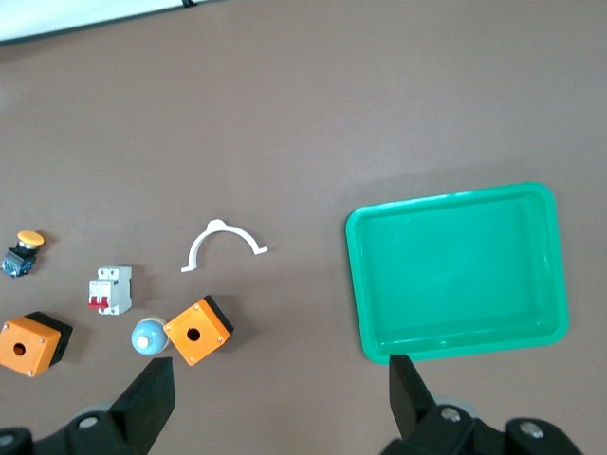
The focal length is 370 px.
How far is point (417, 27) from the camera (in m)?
0.598
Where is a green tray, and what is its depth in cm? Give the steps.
Position in the image: (458, 275)
Endpoints: (353, 289), (561, 260)
Span in pixels = sqrt((561 - 353)**2 + (289 - 260)**2) = 210 px
True span ~ 33.3 cm
Depth = focal length * true span / span in pixels = 370 * 33.3 / 210 = 58.7 cm
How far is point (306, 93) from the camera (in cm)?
61.5
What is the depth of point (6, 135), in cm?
64.9
